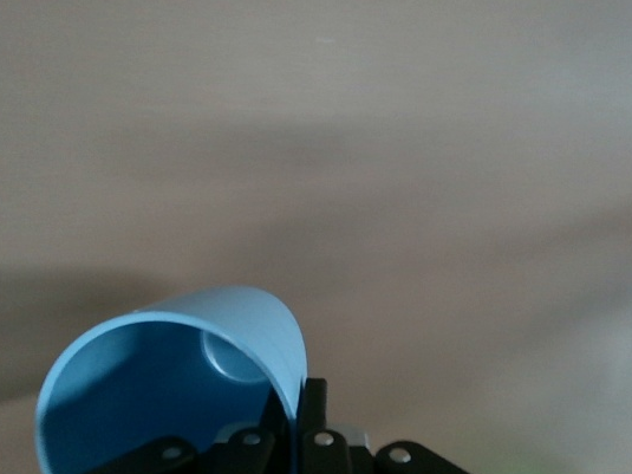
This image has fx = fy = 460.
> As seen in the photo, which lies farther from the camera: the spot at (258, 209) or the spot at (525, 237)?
The spot at (525, 237)
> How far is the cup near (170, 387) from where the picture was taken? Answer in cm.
21.1 cm
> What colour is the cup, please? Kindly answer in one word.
Blue
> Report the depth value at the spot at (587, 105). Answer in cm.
47.3 cm
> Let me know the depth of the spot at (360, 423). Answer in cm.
40.7 cm
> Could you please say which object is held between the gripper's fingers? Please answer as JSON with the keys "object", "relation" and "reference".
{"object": "cup", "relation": "held between", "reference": "gripper fingers"}
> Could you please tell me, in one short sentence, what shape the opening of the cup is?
The opening of the cup is round.
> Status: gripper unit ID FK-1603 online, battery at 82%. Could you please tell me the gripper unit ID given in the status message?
The unit ID is FK-1603.
